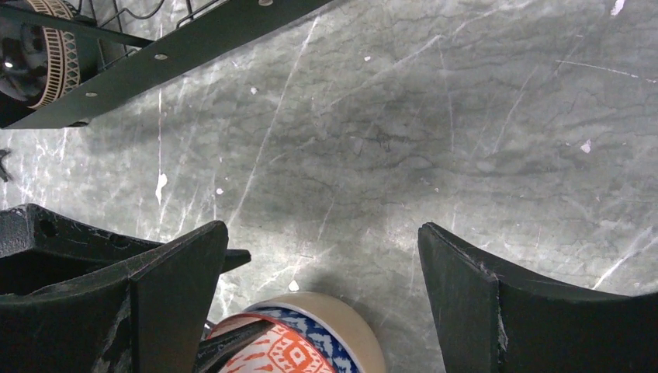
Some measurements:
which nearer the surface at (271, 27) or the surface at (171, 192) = the surface at (271, 27)
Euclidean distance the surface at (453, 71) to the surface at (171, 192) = 27.9 cm
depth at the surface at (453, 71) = 19.7 cm
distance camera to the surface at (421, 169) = 21.4 cm
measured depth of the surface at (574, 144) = 17.4 cm
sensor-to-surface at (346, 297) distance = 25.2 cm
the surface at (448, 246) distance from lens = 10.9 cm
